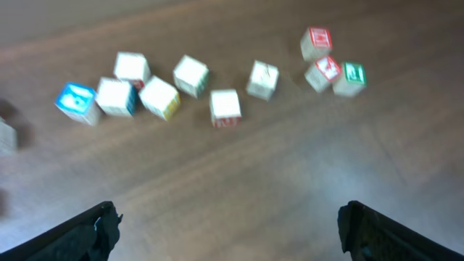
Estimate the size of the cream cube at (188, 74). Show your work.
True size ~ 4.2 cm
Opposite edges: (175, 68), (206, 84)
Size in pixels = sqrt((206 - 175)**2 + (84 - 68)**2) = 35 px
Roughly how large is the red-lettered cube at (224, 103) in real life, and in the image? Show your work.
True size ~ 4.5 cm
Opposite edges: (223, 90), (227, 126)
Size in pixels = sqrt((227 - 223)**2 + (126 - 90)**2) = 36 px
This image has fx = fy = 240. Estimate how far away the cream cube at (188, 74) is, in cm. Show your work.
Depth = focal length * true size / size in pixels = 240 * 4.2 / 35 = 28.8 cm
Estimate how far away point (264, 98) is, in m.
0.32
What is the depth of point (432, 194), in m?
0.30
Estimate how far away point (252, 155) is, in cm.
28.4
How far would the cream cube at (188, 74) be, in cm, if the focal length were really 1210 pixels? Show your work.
Depth = focal length * true size / size in pixels = 1210 * 4.2 / 35 = 145.2 cm
